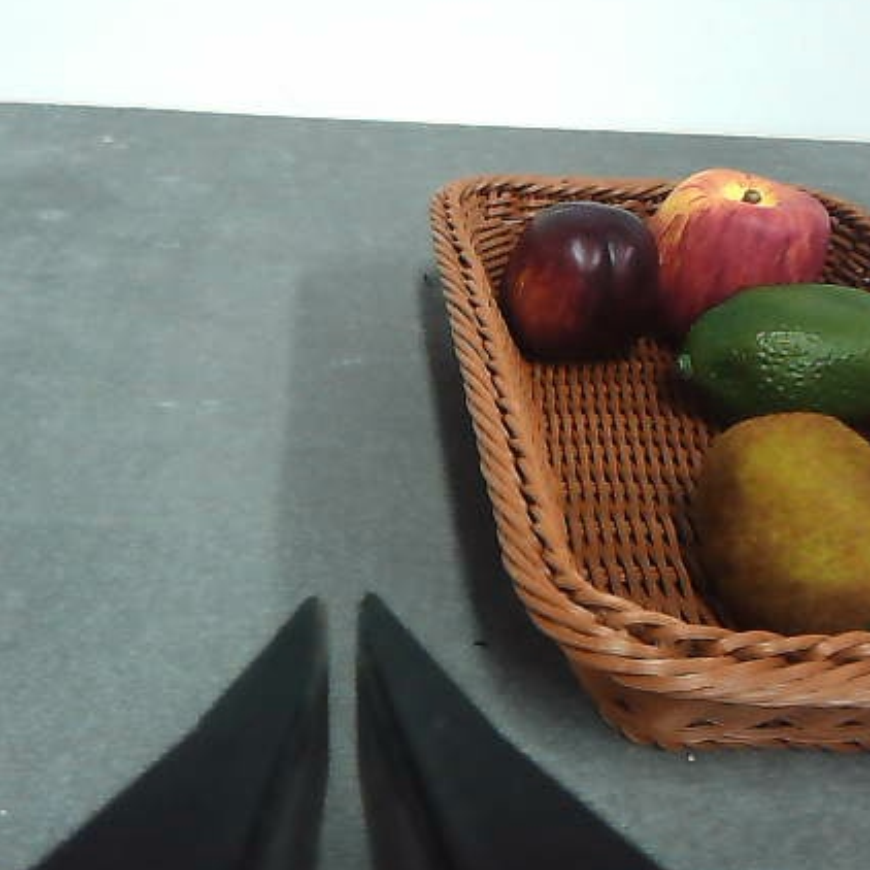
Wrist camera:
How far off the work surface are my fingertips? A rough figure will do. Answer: The drop is 0.12 m.
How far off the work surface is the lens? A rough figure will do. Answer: The camera is at 0.21 m.
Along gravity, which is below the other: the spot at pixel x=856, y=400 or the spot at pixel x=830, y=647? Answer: The spot at pixel x=856, y=400 is lower.
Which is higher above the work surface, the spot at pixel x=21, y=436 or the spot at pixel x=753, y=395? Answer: The spot at pixel x=753, y=395 is higher.
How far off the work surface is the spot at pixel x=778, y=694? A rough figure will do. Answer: It's 0.05 m up.
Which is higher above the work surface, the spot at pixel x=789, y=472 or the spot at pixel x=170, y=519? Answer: The spot at pixel x=789, y=472 is higher.
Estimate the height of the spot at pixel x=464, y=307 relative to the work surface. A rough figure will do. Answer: It's 0.06 m up.
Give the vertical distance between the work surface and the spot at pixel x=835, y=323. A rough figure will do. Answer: It's 0.06 m up.
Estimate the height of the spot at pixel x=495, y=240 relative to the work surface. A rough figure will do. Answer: Its height is 0.04 m.
